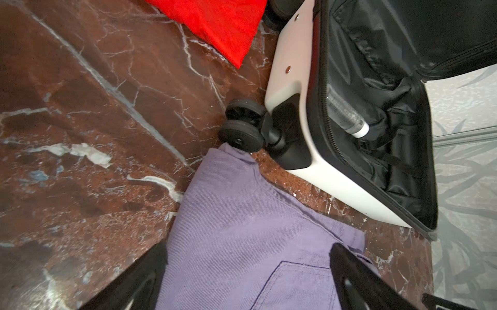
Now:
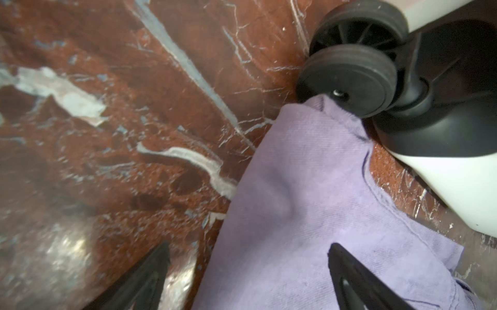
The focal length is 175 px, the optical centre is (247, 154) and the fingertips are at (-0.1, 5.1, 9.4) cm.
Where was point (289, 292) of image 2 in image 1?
[220, 258]
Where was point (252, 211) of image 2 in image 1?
[192, 207]
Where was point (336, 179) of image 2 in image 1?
[241, 186]
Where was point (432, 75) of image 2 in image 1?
[284, 127]
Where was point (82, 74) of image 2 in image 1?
[100, 144]
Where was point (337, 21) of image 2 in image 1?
[232, 107]
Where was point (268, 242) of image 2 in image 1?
[203, 225]
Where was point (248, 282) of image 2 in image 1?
[191, 250]
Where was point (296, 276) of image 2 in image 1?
[224, 247]
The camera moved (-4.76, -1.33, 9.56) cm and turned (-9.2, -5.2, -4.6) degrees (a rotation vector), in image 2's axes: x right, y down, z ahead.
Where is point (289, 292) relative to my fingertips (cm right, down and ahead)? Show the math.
Match in image 1: (220, 258)
Lens distortion: small
Corrected for the turn = (220, 258) rotated by (9.2, 5.2, 4.6) degrees = (231, 221)
Shift in y = 221 − 292 = -71 px
Pixels from centre = 221 − 154 = 67 px
Depth = (focal length × move down − pixels from centre × move ahead) / shift = (175 × (-1.33) − 67 × 9.56) / (-71) = (-232.75 − 640.52) / (-71) = -873.27 / (-71) = 12.3 cm
Right of the camera ≈ 3.0 cm
Down from the camera ≈ 9.1 cm
Offset = (right, down, depth) − fingertips = (3.0, 9.1, 12.3) − (-0.1, 5.1, 9.4) = (3.1, 4.0, 2.9) cm
Between the fingers? no
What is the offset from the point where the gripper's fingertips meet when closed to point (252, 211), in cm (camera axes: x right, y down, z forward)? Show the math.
Match in image 1: (192, 207)
Lens distortion: small
Corrected for the turn = (192, 207) rotated by (9.2, 5.2, 4.6) degrees = (208, 173)
Shift in x = 208 − 252 = -44 px
Pixels from centre = 208 − 247 = -39 px
Depth = (focal length × move right − pixels from centre × move ahead) / shift = (175 × (-4.76) − (-39) × 9.56) / (-44) = (-833 − (-372.84)) / (-44) = -460.16 / (-44) = 10.5 cm
Right of the camera ≈ 0.3 cm
Down from the camera ≈ 3.2 cm
Offset = (right, down, depth) − fingertips = (0.3, 3.2, 10.5) − (-0.1, 5.1, 9.4) = (0.4, -1.9, 1.1) cm
Between the fingers? no
